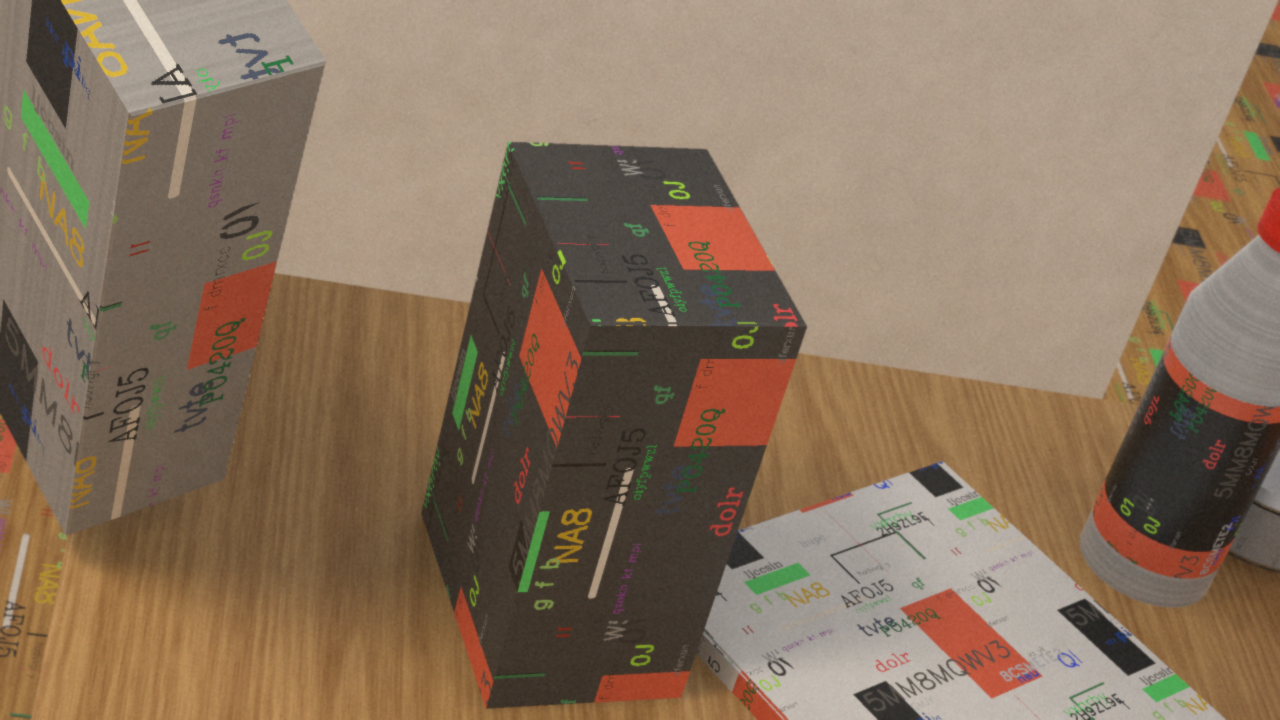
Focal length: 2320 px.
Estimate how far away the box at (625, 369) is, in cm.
75.6
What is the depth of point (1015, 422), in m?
0.955
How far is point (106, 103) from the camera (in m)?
0.603
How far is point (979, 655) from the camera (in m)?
0.816
